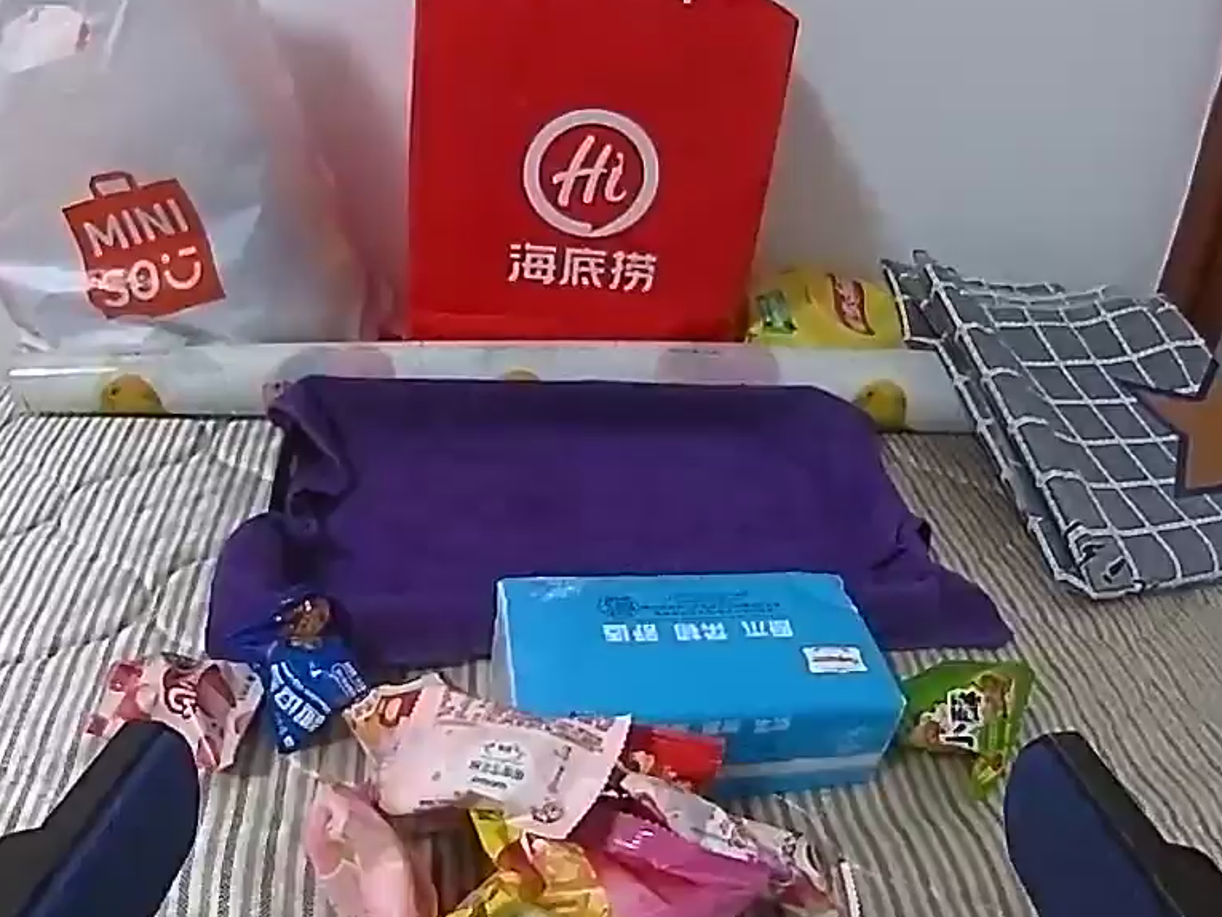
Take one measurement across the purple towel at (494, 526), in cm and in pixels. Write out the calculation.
Physical size ≈ 34.8 cm
Edges: (245, 522), (928, 534)
Apparent size = √((928 − 245)² + (534 − 522)²) = 683 px
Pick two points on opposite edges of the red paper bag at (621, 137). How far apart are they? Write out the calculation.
Physical size ≈ 22.7 cm
Edges: (409, 137), (777, 137)
Apparent size = 777 − 409 = 368 px
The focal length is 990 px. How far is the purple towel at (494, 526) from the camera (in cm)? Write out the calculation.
Depth = focal length × physical size ÷ apparent size = 990 × 34.8 ÷ 683 = 50.4 cm
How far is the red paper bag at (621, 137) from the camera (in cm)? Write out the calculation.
Depth = focal length × physical size ÷ apparent size = 990 × 22.7 ÷ 368 = 61.1 cm
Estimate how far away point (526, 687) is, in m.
0.357
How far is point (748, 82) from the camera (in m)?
0.563
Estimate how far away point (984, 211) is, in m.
0.763
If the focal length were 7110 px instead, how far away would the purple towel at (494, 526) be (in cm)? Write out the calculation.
Depth = focal length × physical size ÷ apparent size = 7110 × 34.8 ÷ 683 = 362.3 cm
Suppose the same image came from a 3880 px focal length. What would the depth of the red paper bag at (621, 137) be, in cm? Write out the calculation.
Depth = focal length × physical size ÷ apparent size = 3880 × 22.7 ÷ 368 = 239.3 cm
